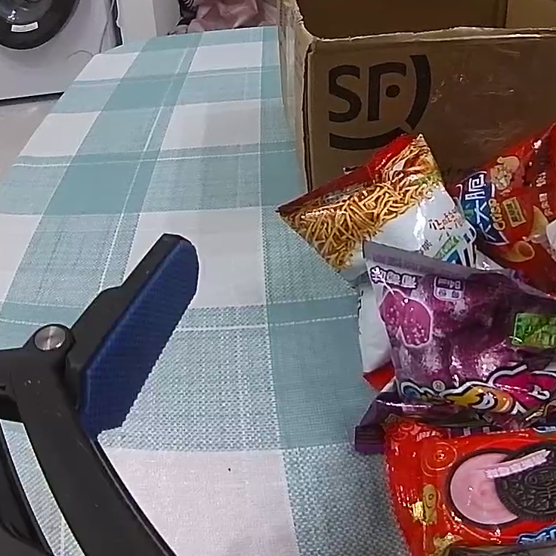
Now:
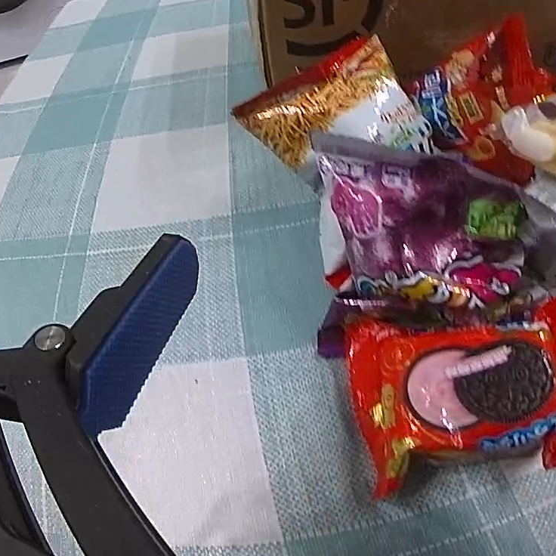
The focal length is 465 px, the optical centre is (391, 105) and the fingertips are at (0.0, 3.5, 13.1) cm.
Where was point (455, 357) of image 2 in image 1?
[496, 460]
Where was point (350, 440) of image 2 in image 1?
[386, 532]
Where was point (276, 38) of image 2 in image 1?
[320, 131]
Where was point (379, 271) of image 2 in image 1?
[427, 380]
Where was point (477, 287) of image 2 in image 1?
[520, 394]
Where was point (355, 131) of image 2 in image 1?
[404, 238]
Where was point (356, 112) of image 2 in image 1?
[405, 218]
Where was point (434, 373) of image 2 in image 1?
[476, 474]
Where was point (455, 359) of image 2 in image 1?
[497, 462]
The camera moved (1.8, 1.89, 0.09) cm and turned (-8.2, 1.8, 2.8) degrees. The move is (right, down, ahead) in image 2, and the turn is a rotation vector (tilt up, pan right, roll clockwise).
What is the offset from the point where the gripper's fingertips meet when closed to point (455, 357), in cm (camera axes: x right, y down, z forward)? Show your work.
Match in image 1: (496, 460)
Lens distortion: too large to triangulate
Depth ≈ 15.4 cm
Right of the camera ≈ 2.4 cm
Down from the camera ≈ 9.4 cm
From the fingertips = (right, down, depth) - fingertips = (2.4, 9.4, 15.4) - (0.0, 3.5, 13.1) = (2.4, 5.9, 2.3) cm
If I closed now, would that point be between the fingertips? no
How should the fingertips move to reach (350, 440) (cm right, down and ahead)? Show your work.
Match in image 1: (386, 532)
Lens distortion: too large to triangulate
Depth ≈ 15.3 cm
Right of the camera ≈ -1.7 cm
Down from the camera ≈ 13.6 cm
From the fingertips = (right, down, depth) - fingertips = (-1.7, 13.6, 15.3) - (0.0, 3.5, 13.1) = (-1.7, 10.1, 2.2) cm
If I closed now, would that point be between the fingertips? no
